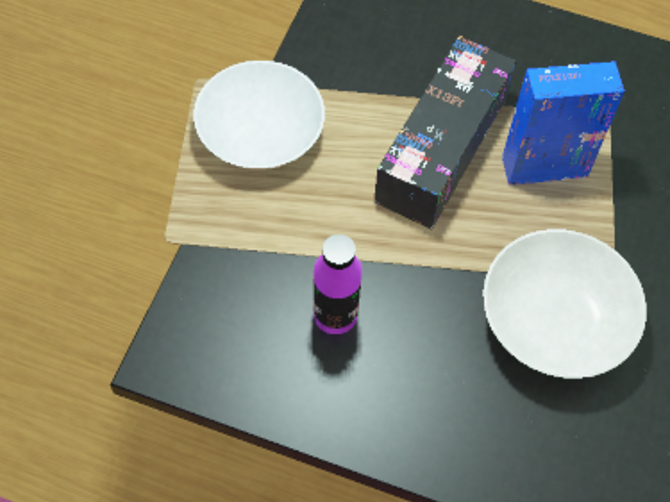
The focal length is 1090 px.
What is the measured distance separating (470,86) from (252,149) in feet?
0.824

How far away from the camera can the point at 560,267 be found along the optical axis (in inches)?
44.95

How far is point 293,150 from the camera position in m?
1.203

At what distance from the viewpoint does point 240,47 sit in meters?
2.433

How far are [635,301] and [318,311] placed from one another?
12.65 inches

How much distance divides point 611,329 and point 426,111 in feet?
0.983

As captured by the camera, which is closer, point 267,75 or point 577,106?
point 577,106

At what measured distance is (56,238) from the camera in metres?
2.198

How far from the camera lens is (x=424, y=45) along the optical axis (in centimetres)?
129.3

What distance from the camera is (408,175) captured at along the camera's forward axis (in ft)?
3.674

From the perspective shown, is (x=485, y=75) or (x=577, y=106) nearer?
(x=577, y=106)

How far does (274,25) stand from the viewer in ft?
8.083

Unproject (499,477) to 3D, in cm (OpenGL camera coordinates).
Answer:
(15.8, -21.8, -105.0)

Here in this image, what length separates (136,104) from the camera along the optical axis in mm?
2354

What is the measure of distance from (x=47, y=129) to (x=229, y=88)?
1201mm

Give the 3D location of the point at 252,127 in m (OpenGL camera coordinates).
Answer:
(-0.093, 0.139, -1.225)

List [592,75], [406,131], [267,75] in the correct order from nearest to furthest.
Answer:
[592,75]
[406,131]
[267,75]
